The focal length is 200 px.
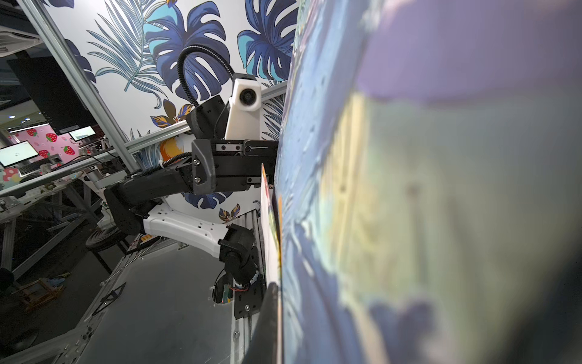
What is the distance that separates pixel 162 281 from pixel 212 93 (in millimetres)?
585

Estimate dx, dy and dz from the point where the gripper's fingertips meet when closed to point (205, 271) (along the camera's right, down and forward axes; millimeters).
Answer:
(-241, 222, 541)

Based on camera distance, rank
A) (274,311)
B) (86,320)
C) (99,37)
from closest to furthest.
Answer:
(274,311) → (99,37) → (86,320)

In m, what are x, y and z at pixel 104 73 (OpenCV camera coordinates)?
(-0.500, -0.276, 0.572)

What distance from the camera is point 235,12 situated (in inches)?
22.91

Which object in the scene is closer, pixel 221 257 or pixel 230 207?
pixel 221 257

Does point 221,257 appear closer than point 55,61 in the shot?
Yes

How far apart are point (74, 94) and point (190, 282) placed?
68.3 cm

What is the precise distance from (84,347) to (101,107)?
0.609 m

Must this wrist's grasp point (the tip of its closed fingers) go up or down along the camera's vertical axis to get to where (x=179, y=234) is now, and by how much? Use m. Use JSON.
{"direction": "down", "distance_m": 0.069}

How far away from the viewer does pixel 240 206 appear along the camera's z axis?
32.60 inches

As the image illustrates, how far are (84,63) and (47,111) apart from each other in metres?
0.228

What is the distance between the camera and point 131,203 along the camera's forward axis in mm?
448

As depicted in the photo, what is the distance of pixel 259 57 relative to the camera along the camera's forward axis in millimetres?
636

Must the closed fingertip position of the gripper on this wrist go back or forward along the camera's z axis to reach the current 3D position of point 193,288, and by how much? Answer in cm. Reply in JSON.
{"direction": "forward", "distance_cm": 49.7}

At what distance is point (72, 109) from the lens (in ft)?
2.185

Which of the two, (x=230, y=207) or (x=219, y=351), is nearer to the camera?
(x=219, y=351)

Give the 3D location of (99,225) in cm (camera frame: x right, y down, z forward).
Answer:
(-104.1, 25.5, 116.3)

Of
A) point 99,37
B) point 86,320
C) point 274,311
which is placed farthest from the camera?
point 86,320

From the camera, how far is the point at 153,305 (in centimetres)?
58.5

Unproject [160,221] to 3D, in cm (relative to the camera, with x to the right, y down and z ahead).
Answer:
(-27.2, 9.1, 45.8)

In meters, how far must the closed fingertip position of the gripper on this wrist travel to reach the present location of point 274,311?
0.023

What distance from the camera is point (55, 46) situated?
512 mm

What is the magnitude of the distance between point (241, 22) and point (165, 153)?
45.4cm

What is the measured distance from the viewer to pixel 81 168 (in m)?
0.728

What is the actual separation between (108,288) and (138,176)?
550mm

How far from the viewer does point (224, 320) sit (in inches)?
19.08
